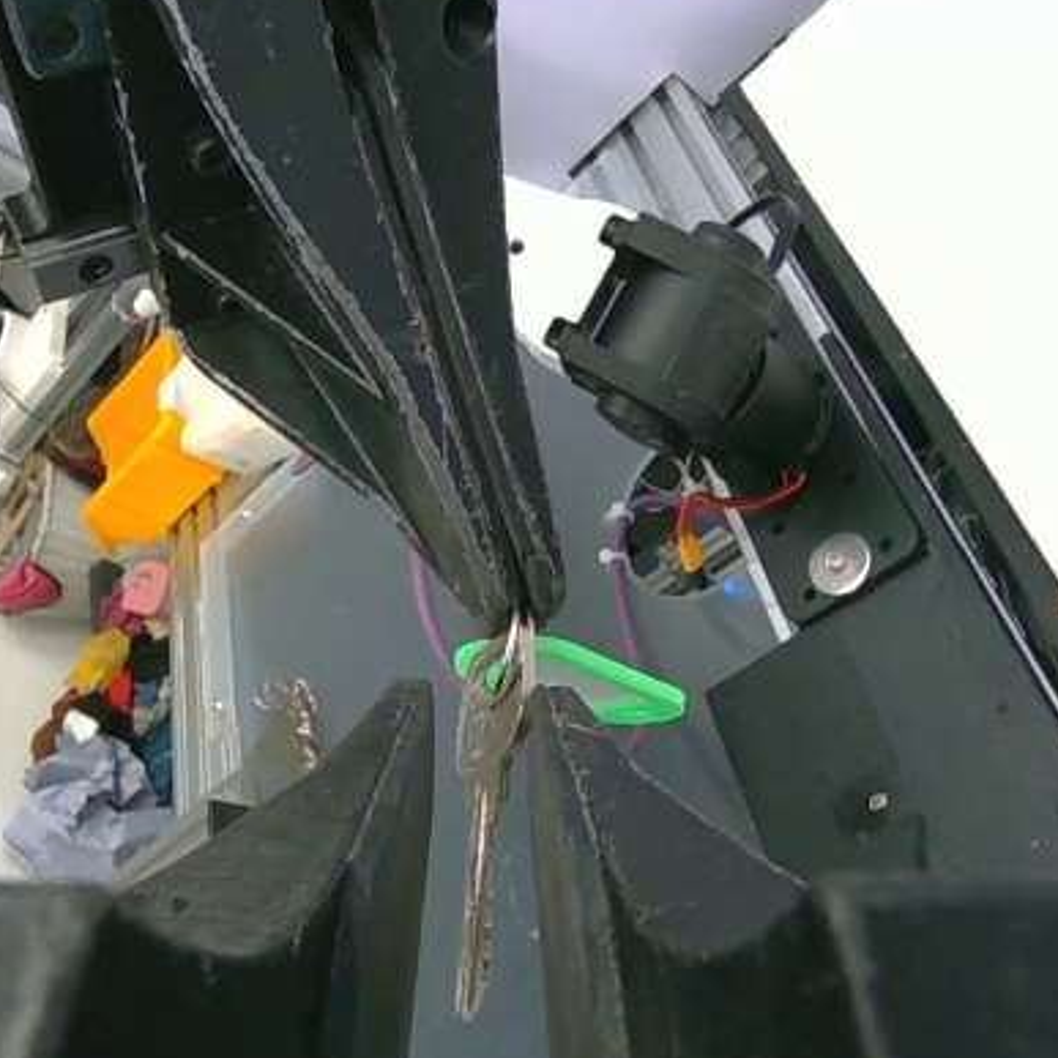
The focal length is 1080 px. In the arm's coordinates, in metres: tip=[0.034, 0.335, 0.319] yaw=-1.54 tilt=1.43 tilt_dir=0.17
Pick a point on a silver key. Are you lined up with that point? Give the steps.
Silver key: pixel (490, 717)
Where the gripper would land if lowered straight down: (487, 709)
Error right in the picture ~ 0.000 m
Error up in the picture ~ -0.001 m
Picture right, in the arm's axes = (cos(yaw), sin(yaw)) = (cos(-1.54), sin(-1.54)) = (0.031, -1.000)
Picture up, in the arm's axes = (-sin(yaw), cos(yaw)) = (1.000, 0.031)
Move = error right * picture right + error up * picture up = 0.000 * (0.031, -1.000) + (-0.001) * (1.000, 0.031) = (-0.001, 0.000) m
Target = tip + move = (0.034, 0.335) + (-0.001, 0.000) = (0.033, 0.335) m
Distance to move = sqrt((-0.001)**2 + 0.000**2) = 0.001 m
Lined up (within 0.02 m)? 0.001 < 0.02, so yes
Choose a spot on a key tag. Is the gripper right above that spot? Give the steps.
Key tag: pixel (624, 690)
Where the gripper would land if lowered straight down: (487, 709)
Error right in the picture ~ -0.004 m
Error up in the picture ~ 0.014 m
Picture right, in the arm's axes = (cos(yaw), sin(yaw)) = (cos(-1.54), sin(-1.54)) = (0.031, -1.000)
Picture up, in the arm's axes = (-sin(yaw), cos(yaw)) = (1.000, 0.031)
Move = error right * picture right + error up * picture up = -0.004 * (0.031, -1.000) + 0.014 * (1.000, 0.031) = (0.014, 0.004) m
Target = tip + move = (0.034, 0.335) + (0.014, 0.004) = (0.048, 0.339) m
Distance to move = sqrt(0.014**2 + 0.004**2) = 0.015 m
Lined up (within 0.02 m)? 0.015 < 0.02, so yes
